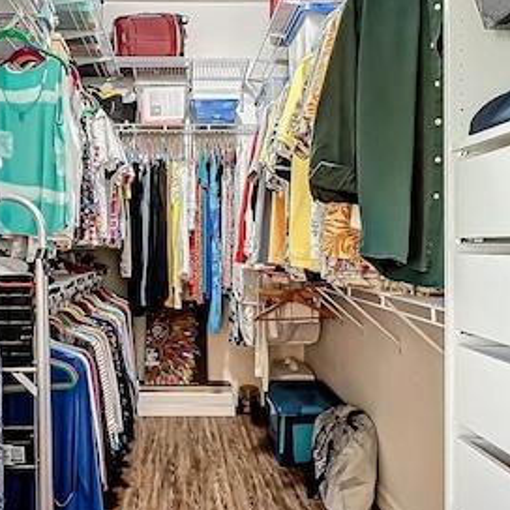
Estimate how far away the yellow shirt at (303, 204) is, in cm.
178.5
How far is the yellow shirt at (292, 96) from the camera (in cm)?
166.4
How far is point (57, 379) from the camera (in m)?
2.023
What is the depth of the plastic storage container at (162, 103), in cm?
354.1
